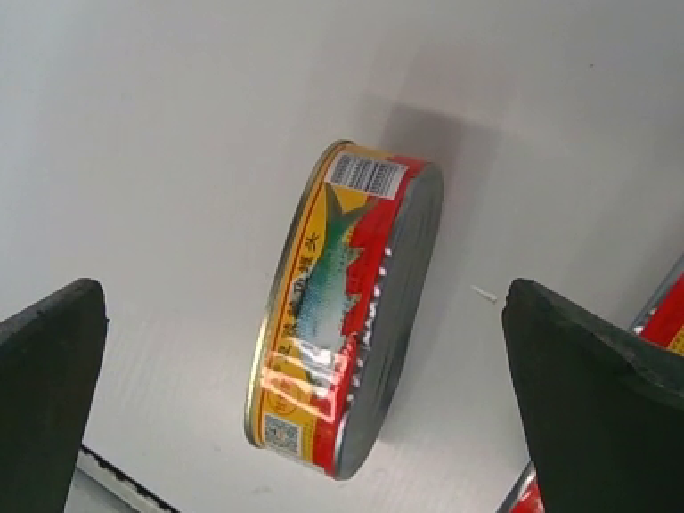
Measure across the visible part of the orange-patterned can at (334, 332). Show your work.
Real span ≈ 13.4 cm
Edge pixels: (300, 461), (384, 153)
Span in pixels = √((384 - 300)² + (461 - 153)²) = 319 px
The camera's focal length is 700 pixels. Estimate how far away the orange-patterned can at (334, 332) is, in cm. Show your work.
Depth = focal length · real span / span in pixels = 700 · 13.4 / 319 = 29.4 cm
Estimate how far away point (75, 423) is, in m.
0.130
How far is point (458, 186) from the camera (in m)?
0.331
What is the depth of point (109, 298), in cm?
40.9
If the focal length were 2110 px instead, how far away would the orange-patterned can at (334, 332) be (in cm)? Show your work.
Depth = focal length · real span / span in pixels = 2110 · 13.4 / 319 = 88.6 cm
